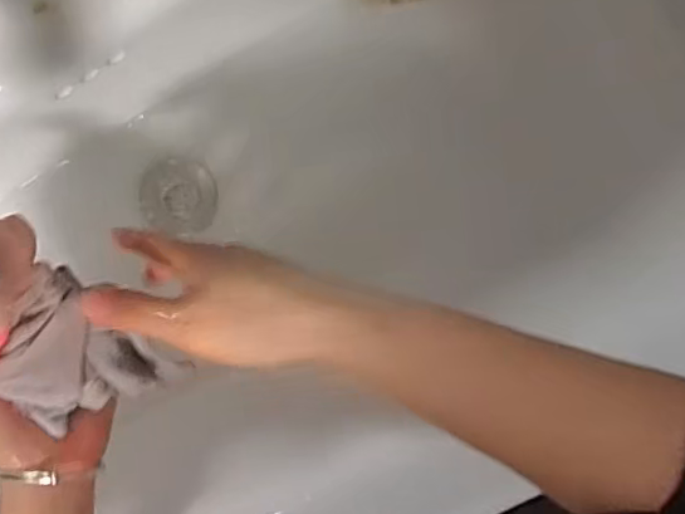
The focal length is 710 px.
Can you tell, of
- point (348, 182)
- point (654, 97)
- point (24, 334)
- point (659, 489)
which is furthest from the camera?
point (348, 182)

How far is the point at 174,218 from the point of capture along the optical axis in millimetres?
523

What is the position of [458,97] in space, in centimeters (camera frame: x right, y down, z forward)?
(7.1, -10.7, 51.8)

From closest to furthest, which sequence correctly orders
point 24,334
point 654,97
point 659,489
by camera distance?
point 659,489 < point 24,334 < point 654,97

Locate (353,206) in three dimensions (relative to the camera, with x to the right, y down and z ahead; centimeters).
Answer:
(0.4, -3.7, 54.3)

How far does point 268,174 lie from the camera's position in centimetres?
53.7

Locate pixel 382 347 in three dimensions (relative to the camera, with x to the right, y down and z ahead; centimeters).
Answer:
(1.4, 3.7, 31.1)

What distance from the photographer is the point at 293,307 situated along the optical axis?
30.7 centimetres

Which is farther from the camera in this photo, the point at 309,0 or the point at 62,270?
the point at 309,0

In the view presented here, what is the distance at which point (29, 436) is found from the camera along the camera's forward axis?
35.0 cm

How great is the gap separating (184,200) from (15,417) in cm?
22.5

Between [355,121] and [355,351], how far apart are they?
26.1 cm

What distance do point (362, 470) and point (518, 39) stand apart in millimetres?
285

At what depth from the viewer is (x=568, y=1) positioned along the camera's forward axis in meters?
0.476

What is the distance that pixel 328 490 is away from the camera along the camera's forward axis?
17.56 inches

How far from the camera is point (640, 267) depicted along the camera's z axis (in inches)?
19.21

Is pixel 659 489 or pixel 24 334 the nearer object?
pixel 659 489

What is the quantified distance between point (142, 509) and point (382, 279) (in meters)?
0.236

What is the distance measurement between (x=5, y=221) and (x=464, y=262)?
316 millimetres

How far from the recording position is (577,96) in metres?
0.489

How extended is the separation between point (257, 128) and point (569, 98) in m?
0.200

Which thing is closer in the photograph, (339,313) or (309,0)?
(339,313)

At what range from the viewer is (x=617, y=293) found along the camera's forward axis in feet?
1.626
